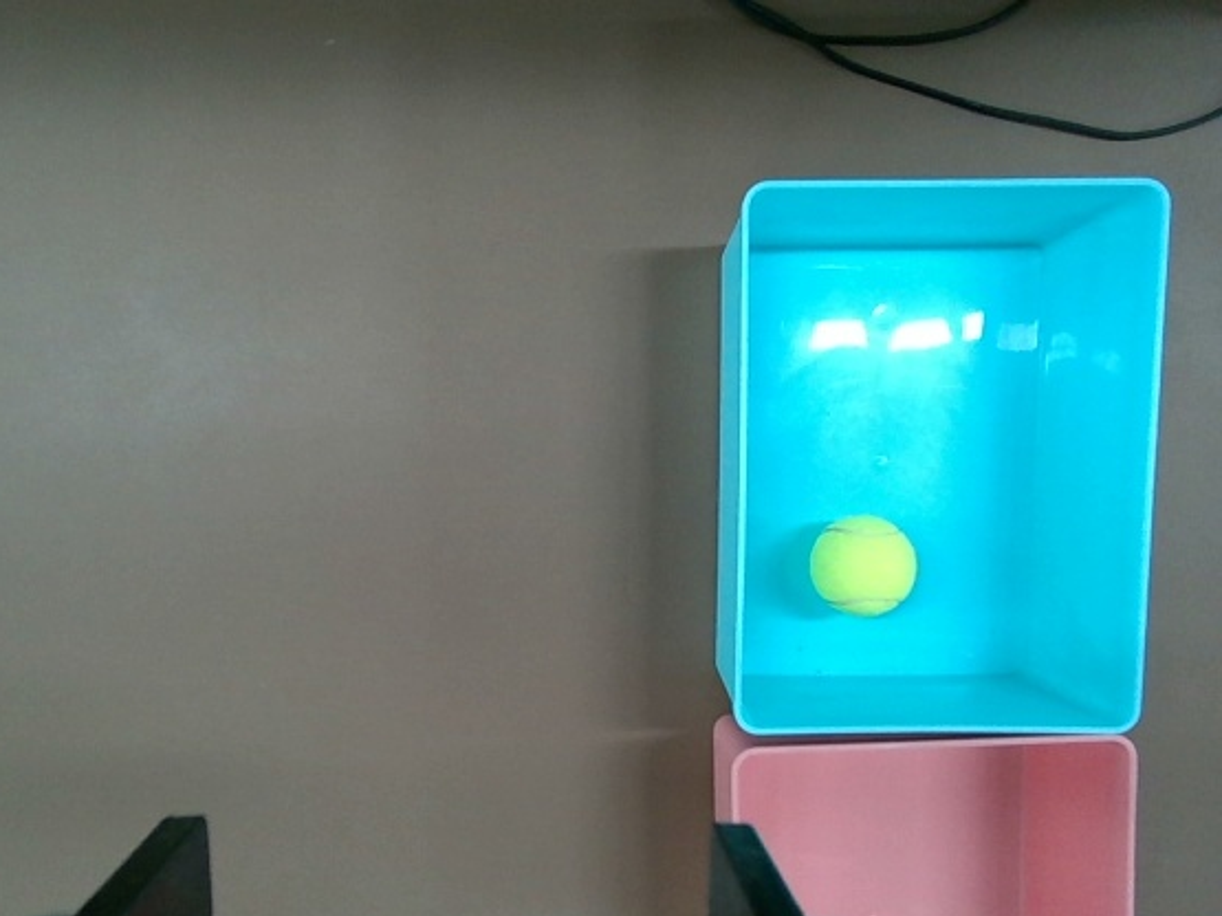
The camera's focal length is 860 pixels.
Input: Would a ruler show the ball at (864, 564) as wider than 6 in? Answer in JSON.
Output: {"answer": false}
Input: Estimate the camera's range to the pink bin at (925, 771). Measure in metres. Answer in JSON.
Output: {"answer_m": 0.602}
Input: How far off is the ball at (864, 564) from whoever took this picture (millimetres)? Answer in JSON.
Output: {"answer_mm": 534}
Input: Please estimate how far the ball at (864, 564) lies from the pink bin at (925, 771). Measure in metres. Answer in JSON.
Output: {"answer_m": 0.180}
